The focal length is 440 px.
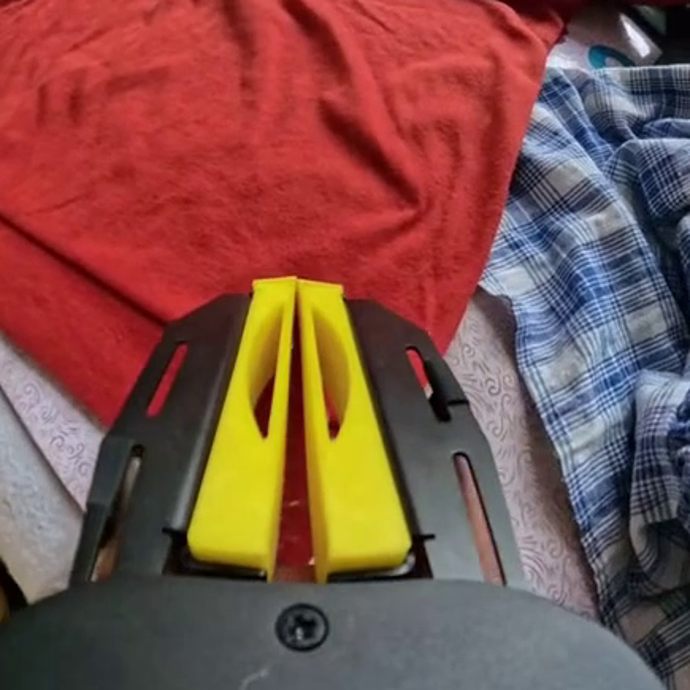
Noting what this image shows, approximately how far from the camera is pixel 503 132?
0.733 ft

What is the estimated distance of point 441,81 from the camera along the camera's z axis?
252 mm

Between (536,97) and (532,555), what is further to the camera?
(536,97)

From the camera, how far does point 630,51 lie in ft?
0.921

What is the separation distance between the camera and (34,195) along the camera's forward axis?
0.228 meters

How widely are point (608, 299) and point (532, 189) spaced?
0.239 ft

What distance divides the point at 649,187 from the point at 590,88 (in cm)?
9.3

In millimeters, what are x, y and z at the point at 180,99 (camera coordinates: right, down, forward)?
(-111, -167, 259)

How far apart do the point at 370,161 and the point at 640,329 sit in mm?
166

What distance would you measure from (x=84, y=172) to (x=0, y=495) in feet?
0.652

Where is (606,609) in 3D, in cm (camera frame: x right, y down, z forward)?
(11.0, 11.2, 15.3)

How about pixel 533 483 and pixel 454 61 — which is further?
pixel 454 61

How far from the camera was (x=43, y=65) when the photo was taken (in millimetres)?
286

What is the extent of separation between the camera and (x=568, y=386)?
0.179 m

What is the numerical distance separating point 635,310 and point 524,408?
7.6 cm

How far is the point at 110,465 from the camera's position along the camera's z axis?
2.72 inches

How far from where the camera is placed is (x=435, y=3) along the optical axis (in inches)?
11.78

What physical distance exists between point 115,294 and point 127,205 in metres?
0.058

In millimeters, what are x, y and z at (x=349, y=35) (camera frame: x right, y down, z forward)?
(9, -223, 275)

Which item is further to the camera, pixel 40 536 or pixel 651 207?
pixel 651 207

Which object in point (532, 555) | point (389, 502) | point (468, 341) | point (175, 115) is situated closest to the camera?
point (389, 502)

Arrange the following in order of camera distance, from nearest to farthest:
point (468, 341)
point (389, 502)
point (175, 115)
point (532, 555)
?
point (389, 502), point (532, 555), point (468, 341), point (175, 115)

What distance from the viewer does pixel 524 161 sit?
0.224 meters
